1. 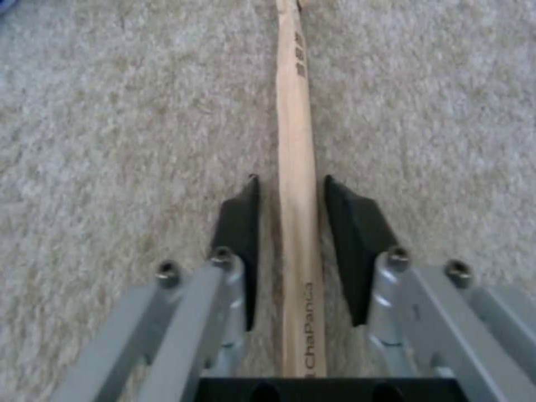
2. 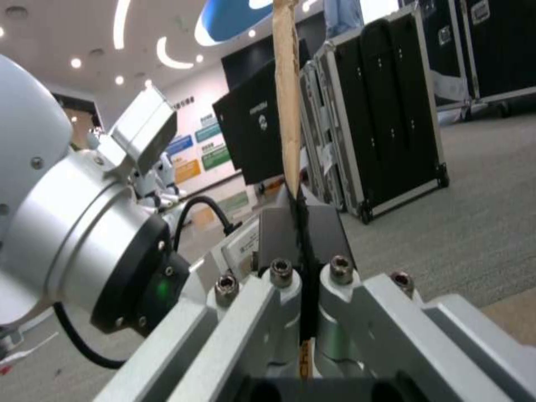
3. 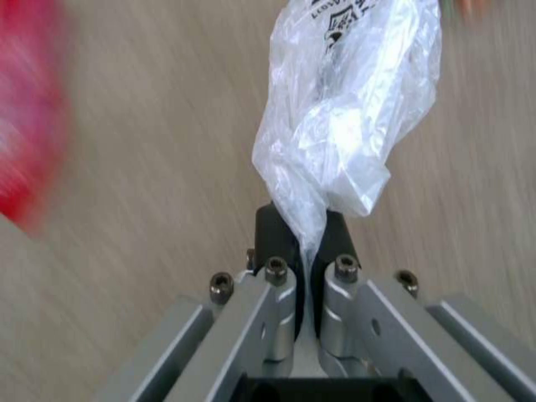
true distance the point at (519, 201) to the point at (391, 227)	9.1 centimetres
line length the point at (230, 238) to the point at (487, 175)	19.3 centimetres
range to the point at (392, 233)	19.4 centimetres
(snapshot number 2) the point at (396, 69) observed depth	129.2 centimetres
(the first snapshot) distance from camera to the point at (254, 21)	15.6 centimetres
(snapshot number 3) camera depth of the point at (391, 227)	19.5 centimetres
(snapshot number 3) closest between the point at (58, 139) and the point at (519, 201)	The point at (519, 201)
